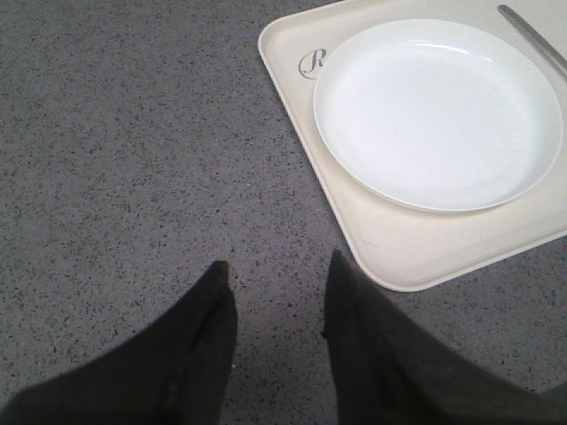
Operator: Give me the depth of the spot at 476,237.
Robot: 11.8 in
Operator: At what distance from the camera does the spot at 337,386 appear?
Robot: 4.4 in
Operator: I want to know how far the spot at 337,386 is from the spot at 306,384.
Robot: 6.3 in
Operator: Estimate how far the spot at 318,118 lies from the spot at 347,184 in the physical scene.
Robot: 2.3 in
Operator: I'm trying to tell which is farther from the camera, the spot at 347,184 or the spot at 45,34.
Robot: The spot at 45,34
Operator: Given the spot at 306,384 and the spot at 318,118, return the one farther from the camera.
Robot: The spot at 318,118
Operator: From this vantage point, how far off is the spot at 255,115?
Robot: 14.0 in
